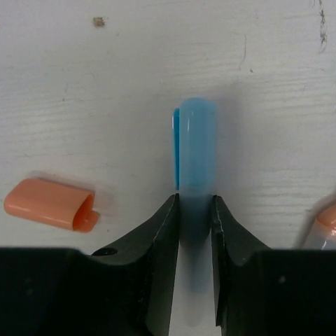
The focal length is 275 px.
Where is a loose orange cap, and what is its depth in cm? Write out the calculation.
Pixel: (51, 205)
Edges: (47, 224), (58, 182)
Span in pixels = √((58 - 47)² + (224 - 182)²) = 43 px
Real span ≈ 2.3 cm
Depth = focal length · real span / span in pixels = 275 · 2.3 / 43 = 14.7 cm
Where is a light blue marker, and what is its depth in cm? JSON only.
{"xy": [196, 143], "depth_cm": 13.0}
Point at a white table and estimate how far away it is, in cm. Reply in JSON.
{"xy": [264, 70], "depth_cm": 13.8}
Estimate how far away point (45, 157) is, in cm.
15.4
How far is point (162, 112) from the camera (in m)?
0.14
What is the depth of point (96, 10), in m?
0.14
